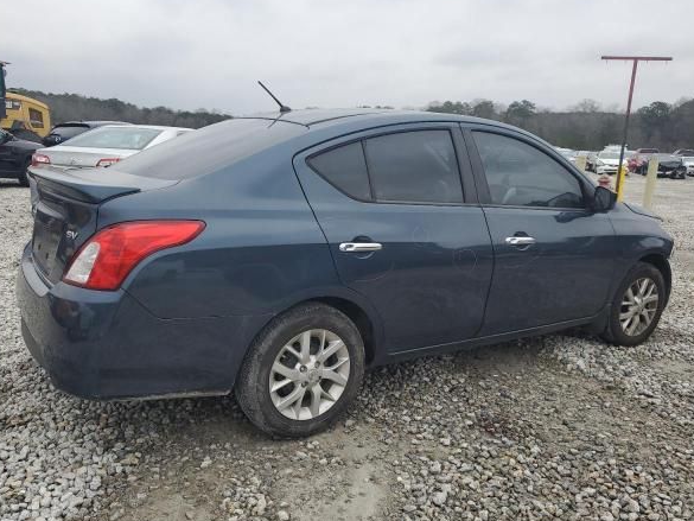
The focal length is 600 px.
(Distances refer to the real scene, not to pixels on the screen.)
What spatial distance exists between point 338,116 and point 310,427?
170 cm

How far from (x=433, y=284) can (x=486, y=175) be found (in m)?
0.81

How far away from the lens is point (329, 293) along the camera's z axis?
9.45 feet

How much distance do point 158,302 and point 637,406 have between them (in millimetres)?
2800

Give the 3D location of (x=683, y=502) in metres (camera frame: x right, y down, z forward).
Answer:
(1.48, 1.07, 2.62)

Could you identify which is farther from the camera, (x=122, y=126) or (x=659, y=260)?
(x=122, y=126)

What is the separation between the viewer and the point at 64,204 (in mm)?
2712

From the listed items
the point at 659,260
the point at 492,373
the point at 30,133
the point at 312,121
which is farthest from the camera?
the point at 30,133

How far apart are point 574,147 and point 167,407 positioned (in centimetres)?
6423

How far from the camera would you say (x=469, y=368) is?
3950mm

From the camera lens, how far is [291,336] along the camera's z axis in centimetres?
283

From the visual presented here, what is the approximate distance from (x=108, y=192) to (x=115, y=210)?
0.38ft

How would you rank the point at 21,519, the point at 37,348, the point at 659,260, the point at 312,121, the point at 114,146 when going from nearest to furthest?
the point at 21,519 < the point at 37,348 < the point at 312,121 < the point at 659,260 < the point at 114,146

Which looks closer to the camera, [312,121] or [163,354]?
[163,354]

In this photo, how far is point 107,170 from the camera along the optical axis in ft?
11.1

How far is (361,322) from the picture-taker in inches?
124

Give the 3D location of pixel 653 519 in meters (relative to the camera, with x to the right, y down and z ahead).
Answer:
(1.29, 1.09, 2.50)

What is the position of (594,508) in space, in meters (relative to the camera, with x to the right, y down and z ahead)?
(1.07, 1.07, 2.56)

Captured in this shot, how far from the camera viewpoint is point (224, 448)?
288 centimetres

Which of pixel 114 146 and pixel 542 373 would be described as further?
pixel 114 146

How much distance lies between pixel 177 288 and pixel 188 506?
35.4 inches

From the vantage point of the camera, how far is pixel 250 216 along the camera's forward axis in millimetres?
2719
